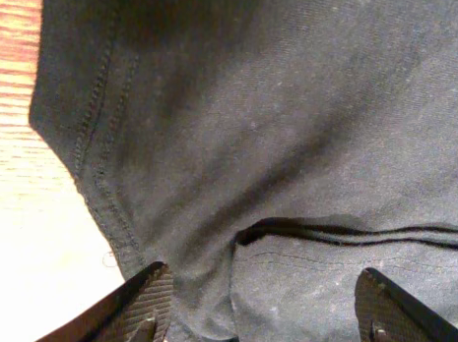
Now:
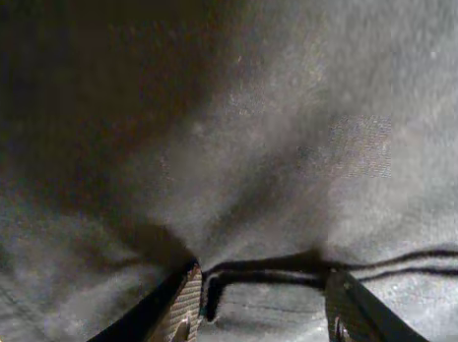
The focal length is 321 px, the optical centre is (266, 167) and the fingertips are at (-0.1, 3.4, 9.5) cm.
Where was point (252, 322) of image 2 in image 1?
[284, 268]
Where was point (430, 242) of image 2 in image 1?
[426, 218]
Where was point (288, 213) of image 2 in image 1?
[311, 187]
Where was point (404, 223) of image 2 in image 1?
[403, 201]
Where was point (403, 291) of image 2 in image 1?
[405, 257]
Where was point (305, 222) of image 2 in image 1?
[325, 195]
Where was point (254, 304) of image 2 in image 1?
[287, 254]
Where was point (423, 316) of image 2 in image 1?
[425, 284]
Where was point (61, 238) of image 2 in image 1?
[162, 193]
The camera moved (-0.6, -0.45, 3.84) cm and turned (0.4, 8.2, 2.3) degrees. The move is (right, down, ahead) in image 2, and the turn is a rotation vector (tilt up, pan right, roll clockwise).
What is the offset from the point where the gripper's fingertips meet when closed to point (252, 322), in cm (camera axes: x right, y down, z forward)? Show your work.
Same point in image 1: (284, 268)
Lens distortion: small
Corrected for the turn = (284, 268) rotated by (-0.4, -8.2, -2.3) degrees = (242, 271)
Parallax in y = 271 - 322 = -51 px
Pixels from centre = 271 - 167 = 104 px
Depth = (focal length * move down - pixels from centre * move ahead) / parallax = (321 * (-0.45) - 104 * 3.84) / (-51) = (-144.45 - 399.36) / (-51) = -543.81 / (-51) = 10.7 cm
Right of the camera = (x - centre x) * depth / focal length = (252 - 266) * 10.7 / 321 = -0.5 cm
Down from the camera = (y - centre y) * depth / focal length = (322 - 167) * 10.7 / 321 = 5.2 cm
From the fingertips = (right, down, depth) - fingertips = (-0.5, 5.2, 10.7) - (-0.1, 3.4, 9.5) = (-0.4, 1.8, 1.2) cm
Would closing now pinch that exact spot? no
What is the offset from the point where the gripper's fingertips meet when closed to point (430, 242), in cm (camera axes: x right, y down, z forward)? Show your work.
Same point in image 1: (426, 218)
Lens distortion: small
Corrected for the turn = (426, 218) rotated by (-0.4, -8.2, -2.3) degrees = (374, 212)
Parallax in x = 374 - 430 = -56 px
Pixels from centre = 374 - 266 = 108 px
Depth = (focal length * move right - pixels from centre * move ahead) / parallax = (321 * (-0.6) - 108 * 3.84) / (-56) = (-192.6 - 414.72) / (-56) = -607.32 / (-56) = 10.8 cm
Right of the camera = (x - centre x) * depth / focal length = (430 - 266) * 10.8 / 321 = 5.5 cm
Down from the camera = (y - centre y) * depth / focal length = (242 - 167) * 10.8 / 321 = 2.5 cm
From the fingertips = (right, down, depth) - fingertips = (5.5, 2.5, 10.8) - (-0.1, 3.4, 9.5) = (5.6, -0.9, 1.3) cm
Would closing now pinch that exact spot? no
